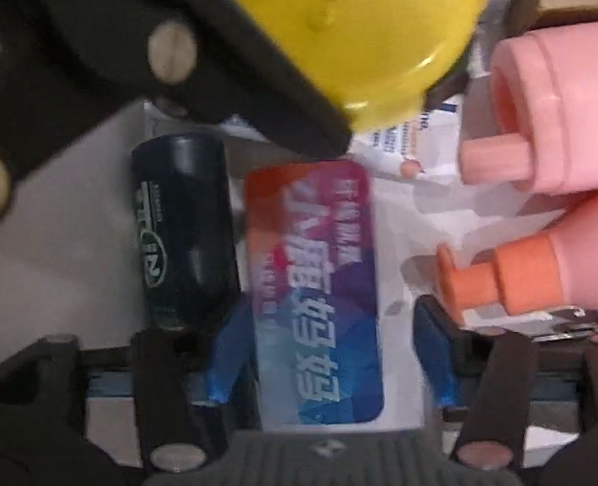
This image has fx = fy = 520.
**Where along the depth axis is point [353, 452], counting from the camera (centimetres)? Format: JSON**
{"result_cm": 6.1}

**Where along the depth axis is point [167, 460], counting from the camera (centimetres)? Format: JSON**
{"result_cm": 6.1}

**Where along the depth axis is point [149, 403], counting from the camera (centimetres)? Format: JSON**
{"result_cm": 7.4}

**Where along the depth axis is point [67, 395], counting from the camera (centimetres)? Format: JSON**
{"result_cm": 7.5}

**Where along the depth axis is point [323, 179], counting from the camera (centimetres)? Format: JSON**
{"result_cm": 21.0}

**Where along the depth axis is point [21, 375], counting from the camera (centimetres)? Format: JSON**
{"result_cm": 8.2}

